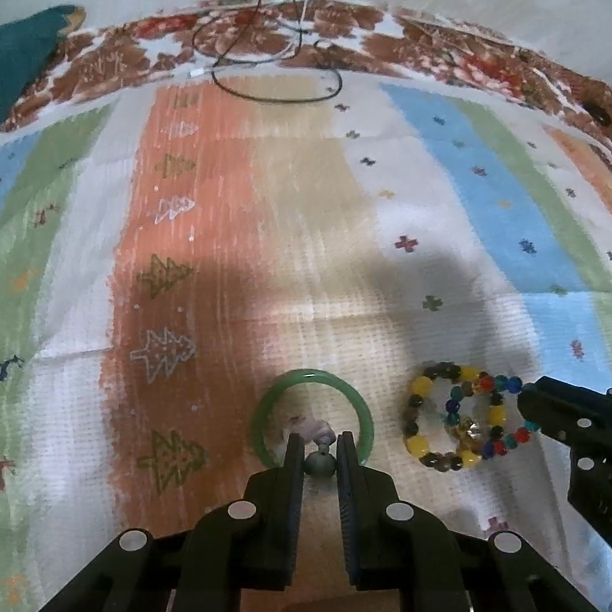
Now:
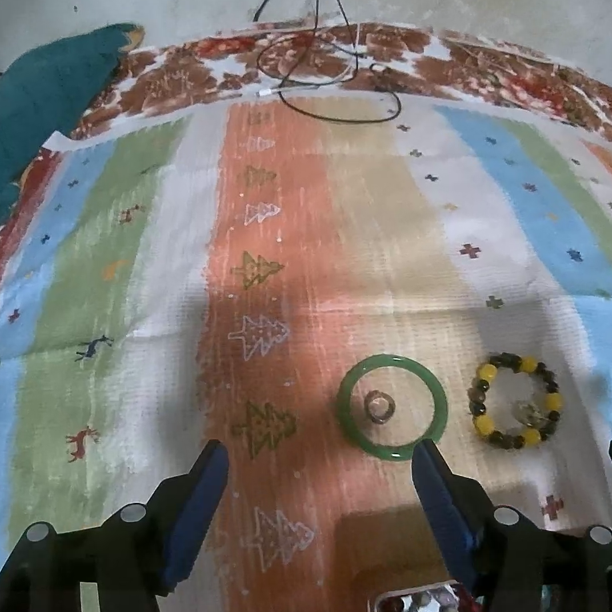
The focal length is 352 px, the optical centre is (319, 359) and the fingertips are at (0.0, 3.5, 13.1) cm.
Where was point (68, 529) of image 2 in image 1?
[0, 563]
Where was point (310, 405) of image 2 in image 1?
[220, 433]
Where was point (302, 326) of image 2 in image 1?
[210, 340]
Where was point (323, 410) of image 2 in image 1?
[235, 437]
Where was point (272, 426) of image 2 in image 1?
[178, 458]
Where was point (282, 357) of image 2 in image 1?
[189, 377]
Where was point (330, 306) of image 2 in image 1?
[242, 315]
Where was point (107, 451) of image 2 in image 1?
[24, 483]
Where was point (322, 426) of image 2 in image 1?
[234, 456]
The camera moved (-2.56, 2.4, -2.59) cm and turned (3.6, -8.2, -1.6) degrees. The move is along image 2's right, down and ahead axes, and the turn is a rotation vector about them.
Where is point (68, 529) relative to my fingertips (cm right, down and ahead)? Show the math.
In image 1: (0, 563)
Lens distortion: too large to triangulate
Depth ≈ 17.9 cm
Right of the camera ≈ -17.6 cm
Down from the camera ≈ 11.9 cm
From the fingertips = (right, down, depth) - fingertips = (-17.6, 11.9, 17.9) - (0.0, 3.5, 13.1) = (-17.6, 8.4, 4.8) cm
Between the fingers? no
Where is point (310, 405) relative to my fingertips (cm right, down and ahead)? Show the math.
In image 1: (220, 433)
Lens distortion: small
With the camera's turn undone = (220, 433) rotated by (-3.6, 8.2, 1.6) degrees = (269, 452)
Parallax in y = 452 - 405 = 47 px
Pixels from centre = 452 - 359 = 93 px
Depth = (focal length · move down - pixels from centre · move ahead) / parallax = (352 · 2.4 - 93 · (-2.59)) / 47 = (844.8 - (-240.87)) / 47 = 1085.67 / 47 = 23.1 cm
Right of the camera = (x - centre x) · depth / focal length = (310 - 319) · 23.1 / 352 = -0.6 cm
Down from the camera = (y - centre y) · depth / focal length = (405 - 359) · 23.1 / 352 = 3.0 cm
From the fingertips = (right, down, depth) - fingertips = (-0.6, 3.0, 23.1) - (0.0, 3.5, 13.1) = (-0.6, -0.5, 10.0) cm
Between the fingers? no
